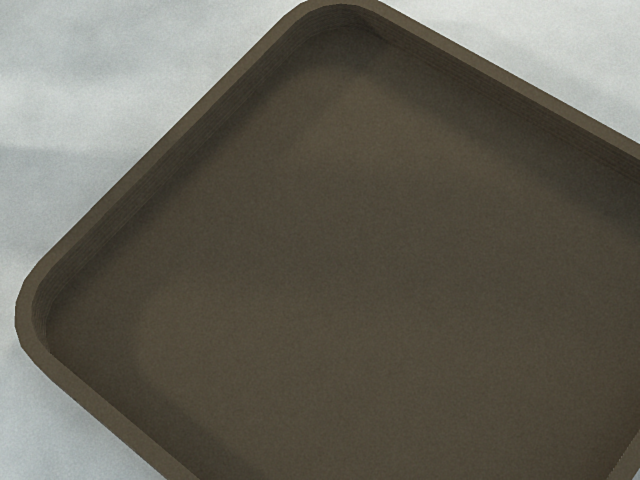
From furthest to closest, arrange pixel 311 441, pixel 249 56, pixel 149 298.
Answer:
pixel 249 56 > pixel 149 298 > pixel 311 441

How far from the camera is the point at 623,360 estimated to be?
38.2 cm

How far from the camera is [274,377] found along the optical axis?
1.285 feet

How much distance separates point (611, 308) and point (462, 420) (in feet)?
0.26

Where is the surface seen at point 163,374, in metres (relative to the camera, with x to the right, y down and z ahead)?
(-0.065, 0.056, 0.396)

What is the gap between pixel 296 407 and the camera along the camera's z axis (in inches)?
15.15

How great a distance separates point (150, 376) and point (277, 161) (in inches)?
4.54

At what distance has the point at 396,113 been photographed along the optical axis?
44.7 centimetres

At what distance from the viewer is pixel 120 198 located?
0.42 metres

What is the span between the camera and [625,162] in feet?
1.35

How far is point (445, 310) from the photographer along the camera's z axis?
1.309 feet

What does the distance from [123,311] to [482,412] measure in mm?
158

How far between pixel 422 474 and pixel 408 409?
2.7 centimetres

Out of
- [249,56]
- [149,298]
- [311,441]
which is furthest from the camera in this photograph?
[249,56]

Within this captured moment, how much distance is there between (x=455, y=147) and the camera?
0.44 meters

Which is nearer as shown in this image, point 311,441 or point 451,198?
point 311,441

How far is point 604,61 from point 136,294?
0.808 ft

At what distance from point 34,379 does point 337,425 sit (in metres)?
0.13

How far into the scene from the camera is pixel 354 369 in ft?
1.28

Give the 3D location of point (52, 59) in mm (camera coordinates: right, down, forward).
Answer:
(-137, -92, 484)

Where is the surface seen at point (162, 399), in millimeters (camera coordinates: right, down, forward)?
(-65, 66, 391)

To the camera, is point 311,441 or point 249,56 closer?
point 311,441
